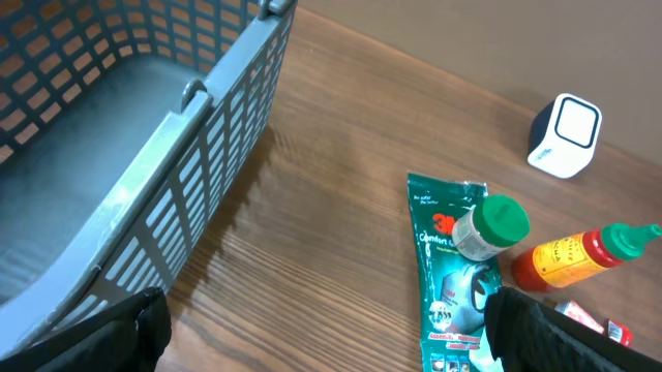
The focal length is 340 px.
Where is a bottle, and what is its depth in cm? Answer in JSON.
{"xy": [566, 259], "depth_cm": 40.8}
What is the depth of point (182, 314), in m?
0.376
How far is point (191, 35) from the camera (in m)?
0.449
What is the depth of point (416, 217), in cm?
48.7
